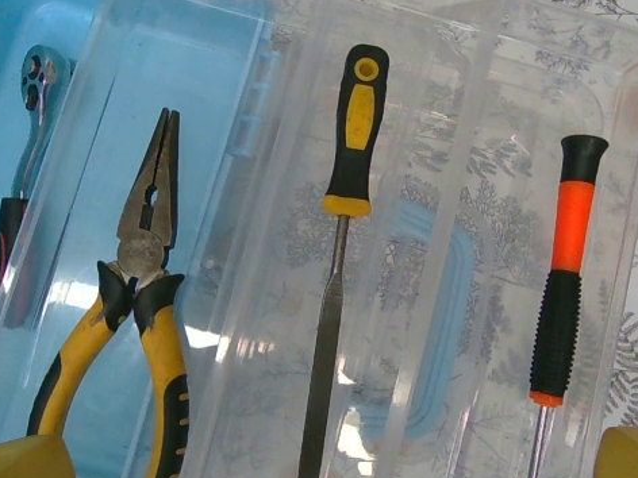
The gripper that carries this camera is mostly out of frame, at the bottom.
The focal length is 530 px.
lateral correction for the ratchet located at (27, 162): left
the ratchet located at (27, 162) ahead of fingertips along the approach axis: 204 mm
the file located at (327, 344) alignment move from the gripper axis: 1 mm left; 31 mm down
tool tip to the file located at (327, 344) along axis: 79 mm
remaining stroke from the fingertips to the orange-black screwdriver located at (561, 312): 84 mm
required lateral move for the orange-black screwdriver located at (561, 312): right
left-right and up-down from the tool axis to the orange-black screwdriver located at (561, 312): 79 mm right; 22 mm down
